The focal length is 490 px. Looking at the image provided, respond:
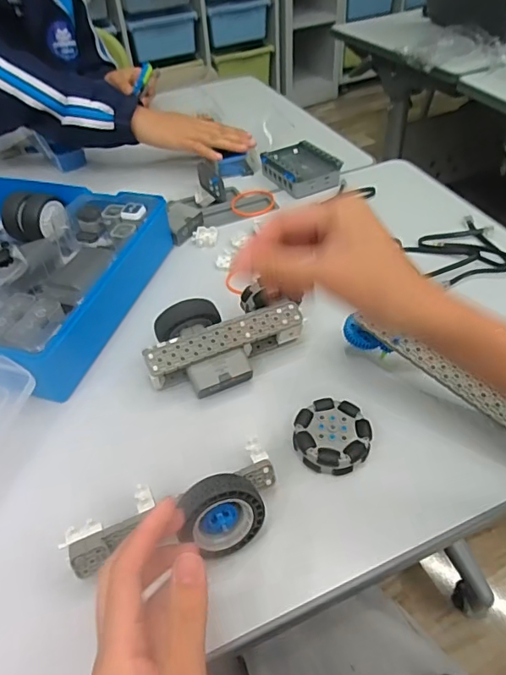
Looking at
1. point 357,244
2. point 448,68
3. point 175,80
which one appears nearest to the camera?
point 357,244

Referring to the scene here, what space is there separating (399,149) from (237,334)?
3.371 ft

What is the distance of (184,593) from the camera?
232 millimetres

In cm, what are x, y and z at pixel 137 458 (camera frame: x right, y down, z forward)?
(-9.8, 10.3, 41.9)

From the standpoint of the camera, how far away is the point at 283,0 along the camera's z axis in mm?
2058

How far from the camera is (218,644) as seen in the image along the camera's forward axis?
12.26 inches

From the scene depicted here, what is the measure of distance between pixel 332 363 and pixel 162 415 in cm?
16.8

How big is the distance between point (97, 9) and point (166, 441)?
202.0 cm

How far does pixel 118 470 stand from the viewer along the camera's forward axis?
40.9cm

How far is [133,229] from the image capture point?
53.8 centimetres

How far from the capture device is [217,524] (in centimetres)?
33.5

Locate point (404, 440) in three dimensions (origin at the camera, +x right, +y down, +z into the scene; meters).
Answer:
(0.132, 0.089, 0.427)

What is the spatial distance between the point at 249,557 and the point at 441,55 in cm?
104.2

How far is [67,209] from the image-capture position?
23.77 inches

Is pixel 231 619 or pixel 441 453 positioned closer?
pixel 231 619

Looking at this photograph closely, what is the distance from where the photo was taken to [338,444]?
38.7 centimetres

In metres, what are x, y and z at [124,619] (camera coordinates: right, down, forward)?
(-0.061, 0.134, 0.234)

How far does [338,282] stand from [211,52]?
2142mm

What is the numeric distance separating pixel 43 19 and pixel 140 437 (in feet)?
3.028

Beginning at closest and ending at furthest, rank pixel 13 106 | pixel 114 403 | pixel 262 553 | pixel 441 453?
1. pixel 262 553
2. pixel 441 453
3. pixel 114 403
4. pixel 13 106

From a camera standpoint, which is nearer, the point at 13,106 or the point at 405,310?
the point at 405,310

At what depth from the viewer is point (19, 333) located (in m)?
0.430

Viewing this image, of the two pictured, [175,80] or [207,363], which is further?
[175,80]
